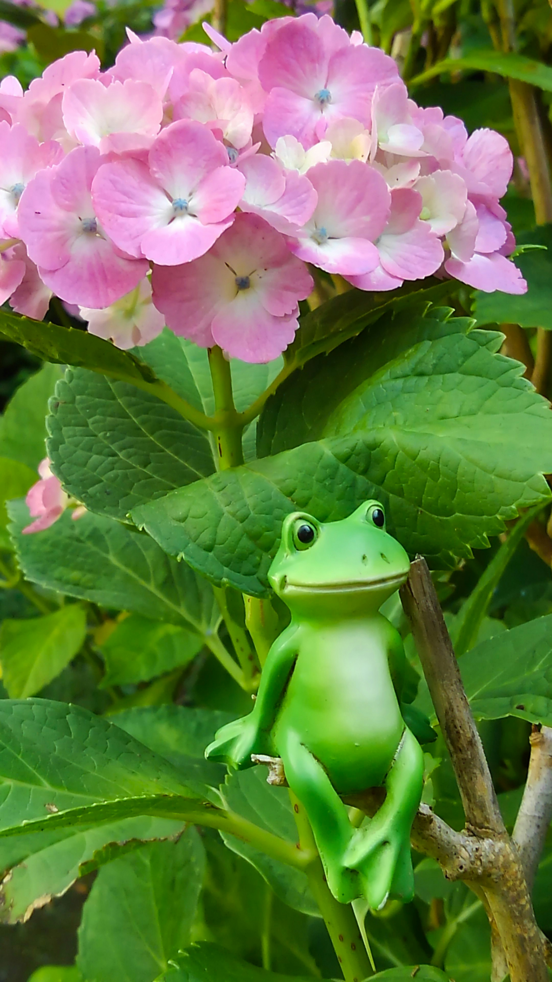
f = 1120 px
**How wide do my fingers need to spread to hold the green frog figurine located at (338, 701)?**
Roughly 5.7 cm

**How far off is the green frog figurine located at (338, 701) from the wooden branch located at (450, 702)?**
Roughly 5.2 cm

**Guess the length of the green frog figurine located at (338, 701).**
Roughly 11.4 cm

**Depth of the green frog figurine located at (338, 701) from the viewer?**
Roughly 34.1 cm

